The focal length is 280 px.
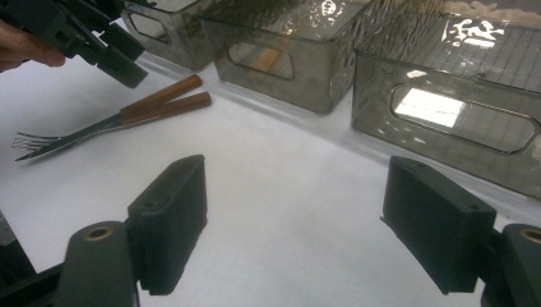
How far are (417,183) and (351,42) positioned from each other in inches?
7.71

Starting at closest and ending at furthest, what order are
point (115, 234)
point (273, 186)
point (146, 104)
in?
point (115, 234) → point (273, 186) → point (146, 104)

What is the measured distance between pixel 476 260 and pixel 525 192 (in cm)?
16.5

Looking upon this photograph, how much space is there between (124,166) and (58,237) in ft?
0.250

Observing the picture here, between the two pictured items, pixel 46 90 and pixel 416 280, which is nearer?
pixel 416 280

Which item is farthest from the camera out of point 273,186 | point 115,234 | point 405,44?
point 405,44

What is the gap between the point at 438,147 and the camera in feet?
0.676

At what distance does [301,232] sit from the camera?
19.6 cm

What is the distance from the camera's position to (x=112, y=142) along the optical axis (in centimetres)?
28.9

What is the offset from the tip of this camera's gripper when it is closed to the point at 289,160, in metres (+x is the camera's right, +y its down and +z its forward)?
(0.008, -0.003, 0.129)

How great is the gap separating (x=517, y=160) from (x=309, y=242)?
0.142 m

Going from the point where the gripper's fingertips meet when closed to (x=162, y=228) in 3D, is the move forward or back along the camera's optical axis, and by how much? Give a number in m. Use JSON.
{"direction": "back", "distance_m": 0.046}

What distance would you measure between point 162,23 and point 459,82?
312 mm

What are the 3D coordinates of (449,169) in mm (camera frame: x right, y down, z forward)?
(138, 11, 211)

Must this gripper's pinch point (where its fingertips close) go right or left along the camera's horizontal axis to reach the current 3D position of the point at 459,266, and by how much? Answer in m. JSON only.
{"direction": "right", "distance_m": 0.040}

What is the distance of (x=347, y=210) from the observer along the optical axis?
0.203 metres

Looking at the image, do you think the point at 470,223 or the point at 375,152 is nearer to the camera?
the point at 470,223

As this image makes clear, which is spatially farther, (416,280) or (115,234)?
(416,280)

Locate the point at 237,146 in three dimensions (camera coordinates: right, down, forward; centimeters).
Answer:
(-2.9, -0.8, 26.1)

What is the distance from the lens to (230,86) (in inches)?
12.91

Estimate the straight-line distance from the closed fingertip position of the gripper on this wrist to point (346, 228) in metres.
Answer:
0.102

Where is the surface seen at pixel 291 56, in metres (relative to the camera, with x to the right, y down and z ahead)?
(0.019, -0.085, 0.239)

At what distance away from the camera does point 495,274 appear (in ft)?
0.207

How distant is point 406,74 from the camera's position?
0.184 meters

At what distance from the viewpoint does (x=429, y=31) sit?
0.336 metres

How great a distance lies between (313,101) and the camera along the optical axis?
0.866 ft

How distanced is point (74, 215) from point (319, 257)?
20.6 cm
